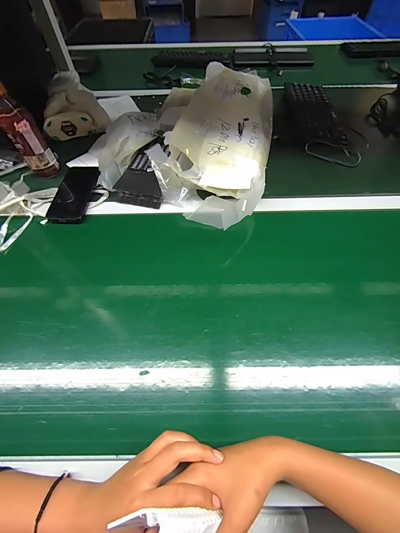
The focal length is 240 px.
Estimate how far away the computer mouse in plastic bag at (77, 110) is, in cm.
65.2
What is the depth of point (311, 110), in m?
0.65
